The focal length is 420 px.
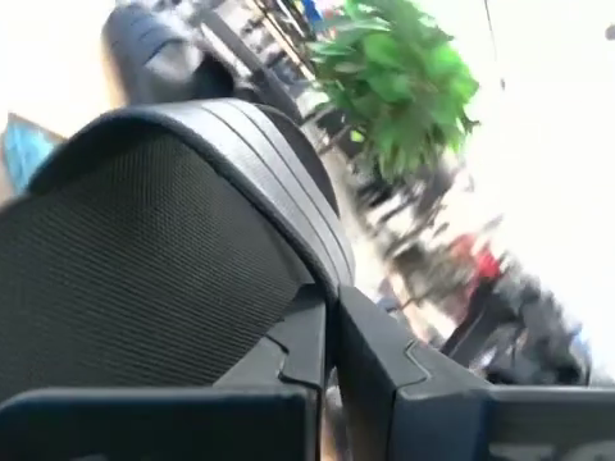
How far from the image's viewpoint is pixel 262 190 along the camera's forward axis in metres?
0.103

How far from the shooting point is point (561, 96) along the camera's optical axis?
3388 millimetres

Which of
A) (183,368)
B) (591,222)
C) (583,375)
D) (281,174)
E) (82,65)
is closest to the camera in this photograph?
(281,174)

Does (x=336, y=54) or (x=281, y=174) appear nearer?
(x=281, y=174)

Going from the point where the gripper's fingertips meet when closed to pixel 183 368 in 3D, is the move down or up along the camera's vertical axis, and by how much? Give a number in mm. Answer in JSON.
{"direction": "down", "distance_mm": 29}

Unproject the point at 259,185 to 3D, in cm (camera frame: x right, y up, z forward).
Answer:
(-1.2, 1.1, 10.4)

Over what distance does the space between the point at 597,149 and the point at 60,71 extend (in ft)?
13.295

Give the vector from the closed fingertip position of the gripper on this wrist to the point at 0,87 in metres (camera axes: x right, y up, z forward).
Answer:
(-0.195, 0.107, 0.137)

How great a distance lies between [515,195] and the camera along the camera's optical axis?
3742 millimetres

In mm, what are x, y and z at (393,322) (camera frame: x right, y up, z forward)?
(17, -18, 82)

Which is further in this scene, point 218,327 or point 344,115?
point 344,115

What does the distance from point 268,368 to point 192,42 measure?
38.4 cm

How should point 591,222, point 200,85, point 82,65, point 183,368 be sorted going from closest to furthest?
point 183,368
point 82,65
point 200,85
point 591,222

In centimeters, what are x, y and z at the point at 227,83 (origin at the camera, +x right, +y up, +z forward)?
(-8.1, 14.8, 41.7)

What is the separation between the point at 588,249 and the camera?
3.531m

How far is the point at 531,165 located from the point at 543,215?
451 mm

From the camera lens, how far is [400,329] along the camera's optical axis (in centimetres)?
7.9

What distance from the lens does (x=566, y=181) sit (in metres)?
3.551

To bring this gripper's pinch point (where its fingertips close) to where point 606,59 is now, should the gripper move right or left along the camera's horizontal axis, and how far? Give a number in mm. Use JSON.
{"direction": "right", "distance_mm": 2286}

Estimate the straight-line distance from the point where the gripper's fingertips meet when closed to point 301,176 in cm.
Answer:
4.5

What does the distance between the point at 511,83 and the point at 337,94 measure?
3.621 meters

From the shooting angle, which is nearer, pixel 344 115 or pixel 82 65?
pixel 82 65

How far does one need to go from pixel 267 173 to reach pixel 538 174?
13.379 ft

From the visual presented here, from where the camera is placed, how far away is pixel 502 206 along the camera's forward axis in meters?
3.810

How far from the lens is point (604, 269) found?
3.488m

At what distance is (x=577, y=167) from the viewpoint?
11.475ft

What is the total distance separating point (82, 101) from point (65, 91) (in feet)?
0.040
